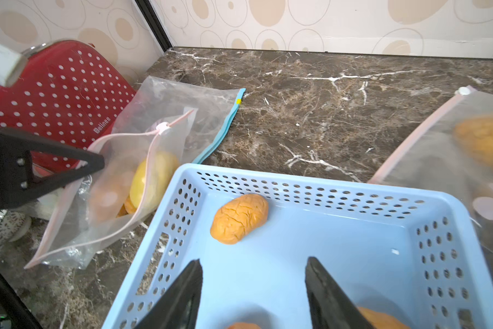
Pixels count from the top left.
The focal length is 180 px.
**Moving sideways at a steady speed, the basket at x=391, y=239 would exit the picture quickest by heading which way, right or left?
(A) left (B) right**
B

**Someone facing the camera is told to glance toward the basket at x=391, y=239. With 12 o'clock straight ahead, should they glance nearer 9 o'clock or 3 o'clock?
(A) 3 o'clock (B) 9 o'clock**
B

